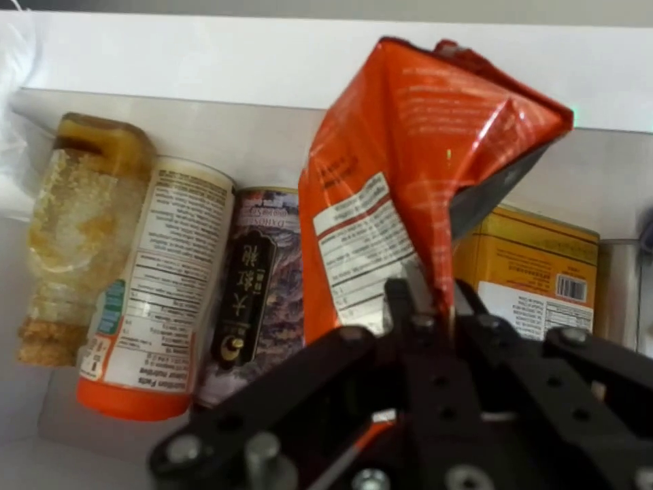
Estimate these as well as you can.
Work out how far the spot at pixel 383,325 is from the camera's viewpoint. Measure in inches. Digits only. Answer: 6.2
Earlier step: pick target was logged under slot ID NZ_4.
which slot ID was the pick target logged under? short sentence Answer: The pick target was logged under slot ID NZ_4.
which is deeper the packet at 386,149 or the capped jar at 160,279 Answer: capped jar
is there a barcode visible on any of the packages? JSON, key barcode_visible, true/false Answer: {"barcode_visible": true}
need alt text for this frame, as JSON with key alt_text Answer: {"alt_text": "A black robot gripper at a shiny foil bag above a white bin of packaged goods"}
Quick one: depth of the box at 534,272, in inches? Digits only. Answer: 10.0
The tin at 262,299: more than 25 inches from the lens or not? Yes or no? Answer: no
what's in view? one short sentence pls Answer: A corked glass bottle, a white container with an orange lid, a dark tin with Chinese characters, an orange-red foil bag and a yellow-orange package are in a white drawer or bin, with a black gripper in front.
